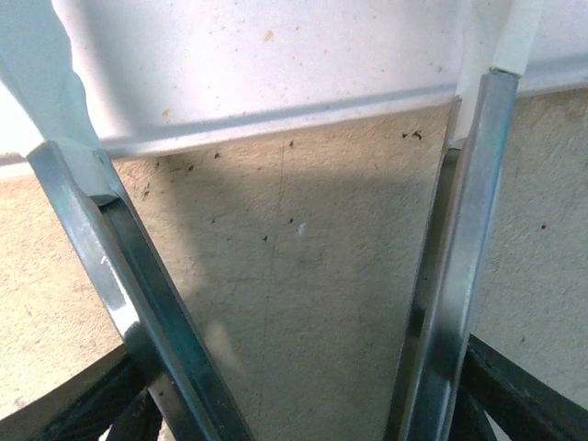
From where the picture was taken, the point at (535, 283) is about 0.096m away.
In this image, the depth of the point at (354, 347) is roughly 0.097m.
From where the picture was taken, the point at (282, 368) is about 0.098m away.
Of the point at (47, 286) and the point at (45, 140), the one sitting further away is the point at (47, 286).
The point at (410, 133) is at a depth of 0.100m.
